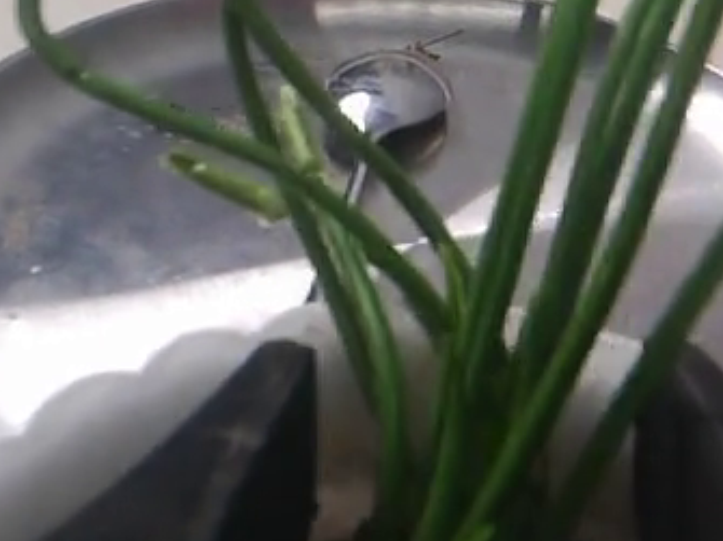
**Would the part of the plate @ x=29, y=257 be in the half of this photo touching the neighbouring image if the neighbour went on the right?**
no

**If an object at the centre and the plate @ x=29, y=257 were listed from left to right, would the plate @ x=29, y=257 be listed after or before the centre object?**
before

